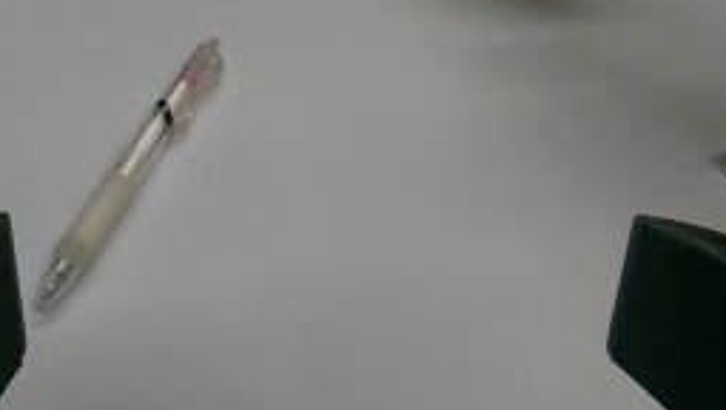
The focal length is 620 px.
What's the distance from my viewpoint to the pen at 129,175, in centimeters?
Estimated at 20.7 cm.
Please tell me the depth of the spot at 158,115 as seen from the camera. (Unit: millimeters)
Approximately 227 mm.
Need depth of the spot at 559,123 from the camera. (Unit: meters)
Close to 0.315 m.
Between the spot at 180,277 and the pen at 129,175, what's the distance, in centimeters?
Approximately 4.3 cm.
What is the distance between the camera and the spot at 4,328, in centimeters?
It's roughly 7.8 cm from the lens.
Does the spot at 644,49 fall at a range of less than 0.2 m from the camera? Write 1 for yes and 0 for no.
0
